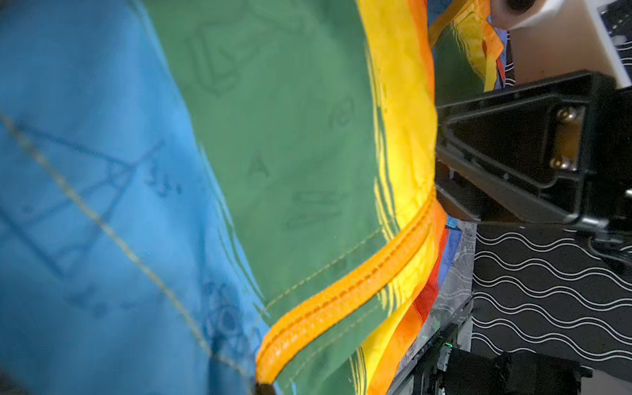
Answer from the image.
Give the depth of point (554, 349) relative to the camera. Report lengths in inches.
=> 26.5
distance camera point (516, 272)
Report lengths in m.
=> 0.709
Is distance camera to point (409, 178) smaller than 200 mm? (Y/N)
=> Y
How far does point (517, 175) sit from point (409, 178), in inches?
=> 2.3
